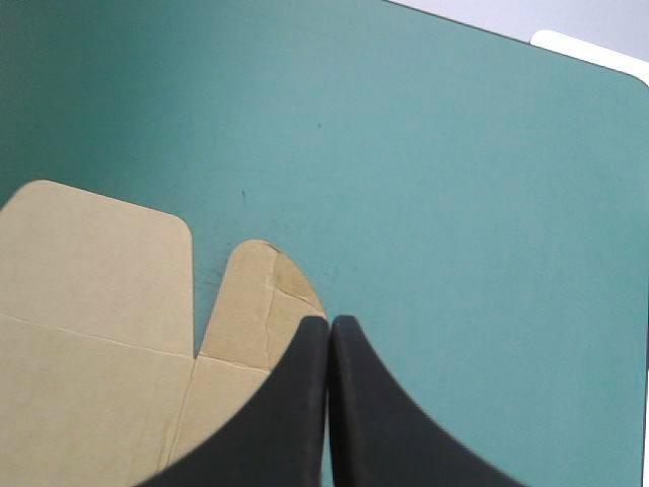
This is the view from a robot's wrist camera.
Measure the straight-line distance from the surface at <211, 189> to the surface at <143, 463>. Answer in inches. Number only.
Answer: 8
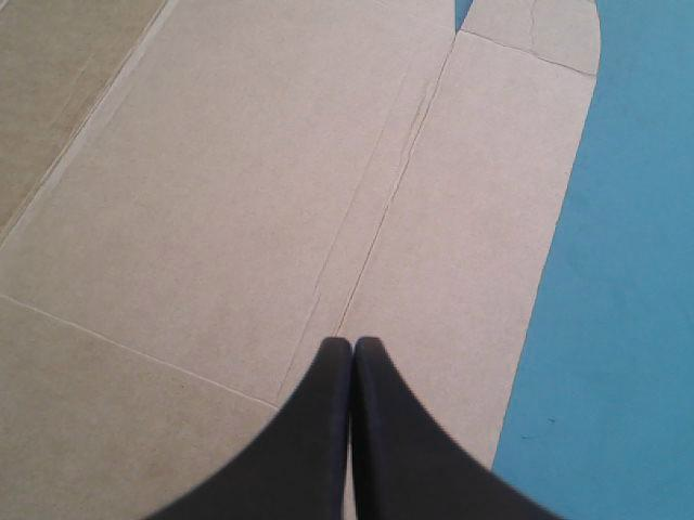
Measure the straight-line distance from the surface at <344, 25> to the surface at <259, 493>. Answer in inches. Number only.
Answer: 14
